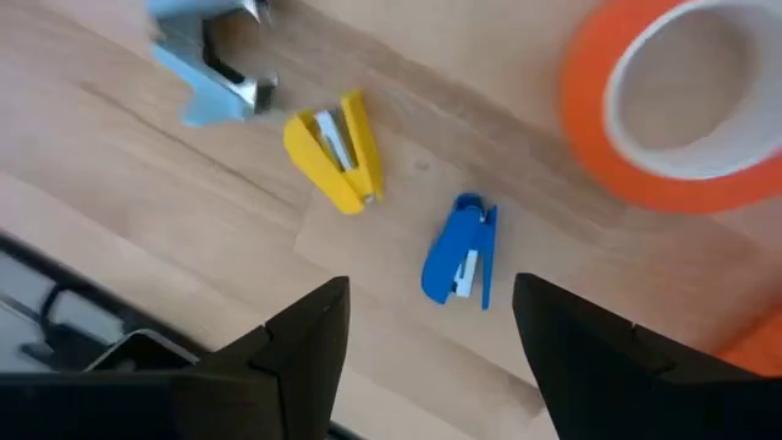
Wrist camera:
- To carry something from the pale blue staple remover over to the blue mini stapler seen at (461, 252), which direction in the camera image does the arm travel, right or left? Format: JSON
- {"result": "right"}
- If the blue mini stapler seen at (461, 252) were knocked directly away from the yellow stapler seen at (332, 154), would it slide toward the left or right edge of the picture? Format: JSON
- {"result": "right"}
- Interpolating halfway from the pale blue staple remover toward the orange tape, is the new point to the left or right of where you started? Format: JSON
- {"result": "right"}
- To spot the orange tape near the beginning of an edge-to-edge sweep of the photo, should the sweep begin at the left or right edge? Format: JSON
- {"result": "right"}
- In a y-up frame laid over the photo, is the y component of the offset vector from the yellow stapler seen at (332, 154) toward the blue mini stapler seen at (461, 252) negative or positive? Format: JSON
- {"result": "negative"}
